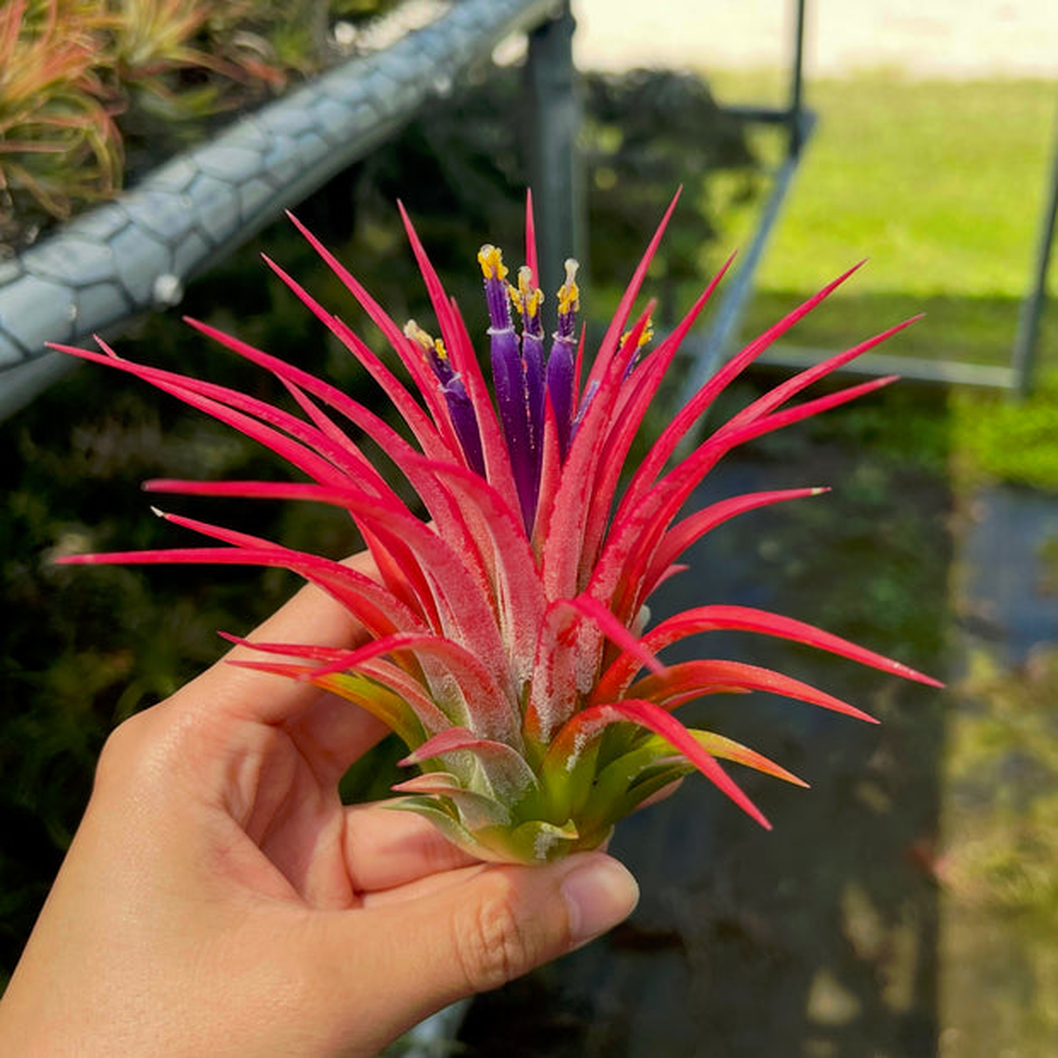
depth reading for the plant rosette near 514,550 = 11 in
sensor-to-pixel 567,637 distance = 11 in
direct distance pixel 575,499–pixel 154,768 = 4 in
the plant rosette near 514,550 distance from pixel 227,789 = 4 in
